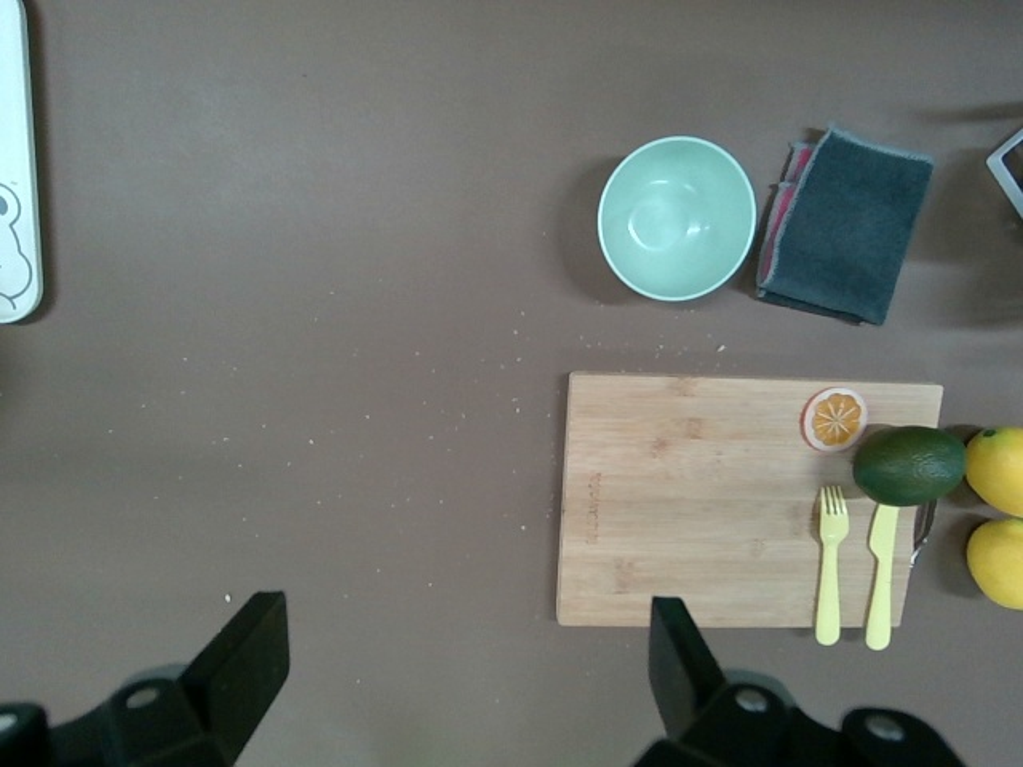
Is the breadth of the pale green bowl at pixel (676, 214) smaller than 20 centimeters? yes
Where along the depth axis is the pale green bowl at pixel (676, 214), counting from the camera? A rough figure will do. 50 centimeters
